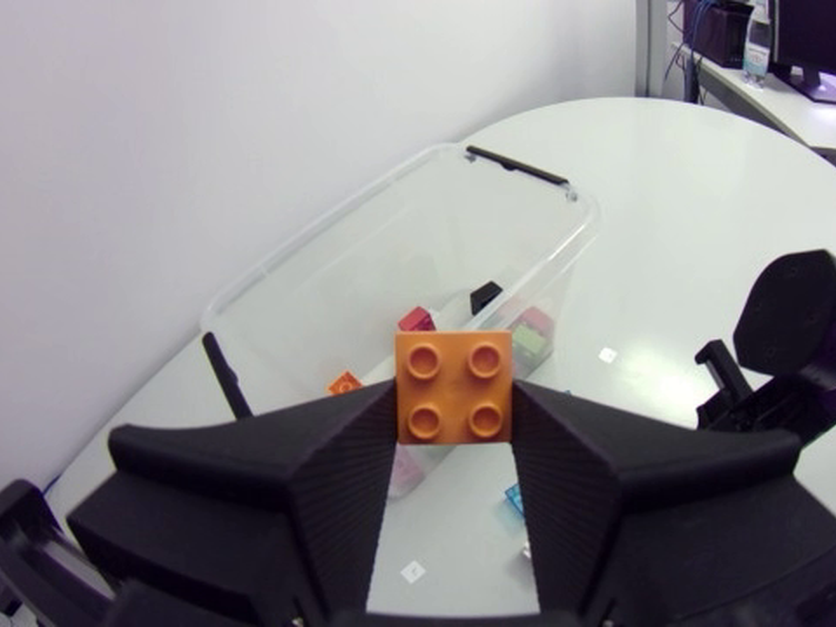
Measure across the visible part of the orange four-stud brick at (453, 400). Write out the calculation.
Actual span ≈ 3.2 cm
Edges: (453, 331), (453, 444)
Span in pixels = 444 − 331 = 113 px
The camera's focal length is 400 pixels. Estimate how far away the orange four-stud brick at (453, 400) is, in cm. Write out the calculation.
Distance = focal length × actual span ÷ span in pixels = 400 × 3.2 ÷ 113 = 11.3 cm
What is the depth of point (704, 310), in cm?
38.9
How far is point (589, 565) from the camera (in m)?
0.05
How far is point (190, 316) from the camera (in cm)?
50.6
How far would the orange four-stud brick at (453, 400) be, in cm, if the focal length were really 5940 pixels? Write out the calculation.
Distance = focal length × actual span ÷ span in pixels = 5940 × 3.2 ÷ 113 = 168.2 cm
